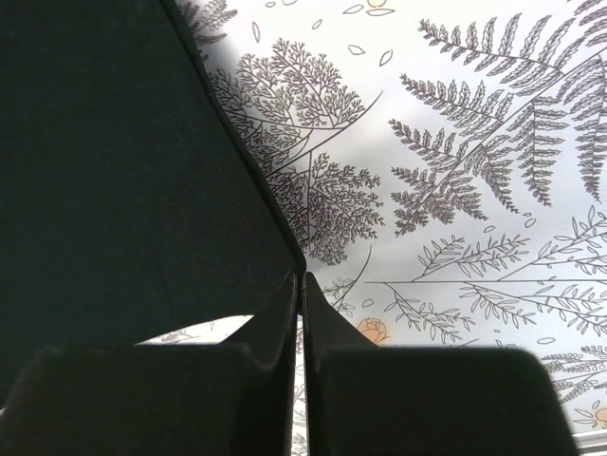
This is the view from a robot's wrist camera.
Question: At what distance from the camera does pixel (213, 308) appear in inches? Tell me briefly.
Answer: 8.8 inches or so.

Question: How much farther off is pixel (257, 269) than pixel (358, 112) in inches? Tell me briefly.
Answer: By about 1.7 inches.

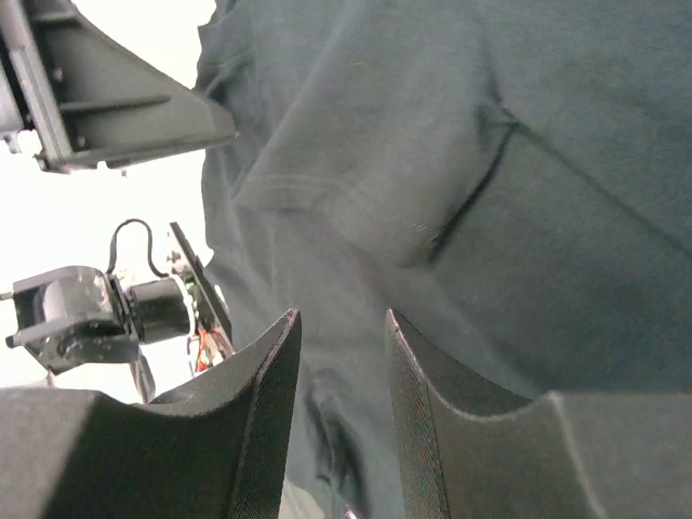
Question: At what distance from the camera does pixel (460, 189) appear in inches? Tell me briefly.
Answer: 6.3 inches or so.

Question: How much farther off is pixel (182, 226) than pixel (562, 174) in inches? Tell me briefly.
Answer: By about 12.5 inches.

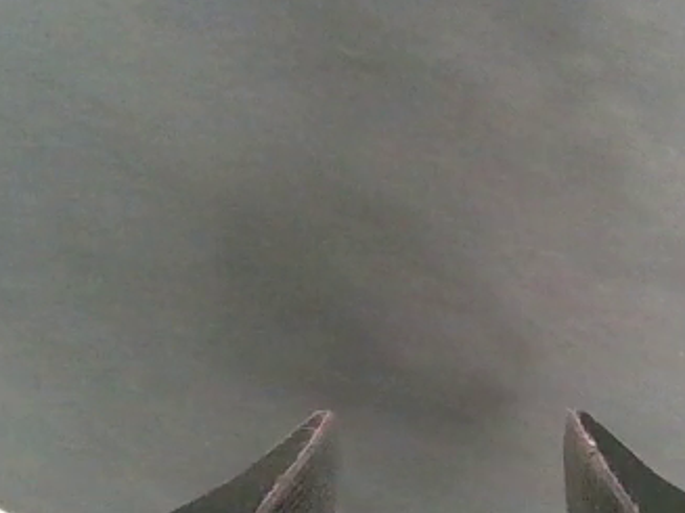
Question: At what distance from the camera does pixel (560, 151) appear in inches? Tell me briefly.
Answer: 6.1 inches or so.

